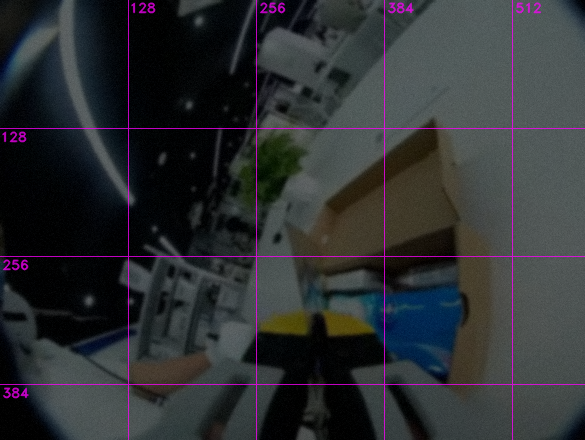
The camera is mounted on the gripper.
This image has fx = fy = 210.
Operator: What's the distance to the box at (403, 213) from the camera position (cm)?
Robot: Maybe 23.9 centimetres.
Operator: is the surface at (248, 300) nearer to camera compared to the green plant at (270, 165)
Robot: no
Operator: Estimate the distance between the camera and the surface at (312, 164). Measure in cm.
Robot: About 116.3 centimetres.
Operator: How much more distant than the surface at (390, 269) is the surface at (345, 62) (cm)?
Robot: Looks like 202.2 centimetres.
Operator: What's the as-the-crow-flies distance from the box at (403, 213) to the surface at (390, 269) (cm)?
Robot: ~8.7 centimetres
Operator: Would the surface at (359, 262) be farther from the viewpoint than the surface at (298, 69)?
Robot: no
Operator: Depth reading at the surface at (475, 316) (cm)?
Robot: 11.2 centimetres, roughly.
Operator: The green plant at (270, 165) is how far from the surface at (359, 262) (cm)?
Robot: Looks like 64.0 centimetres.
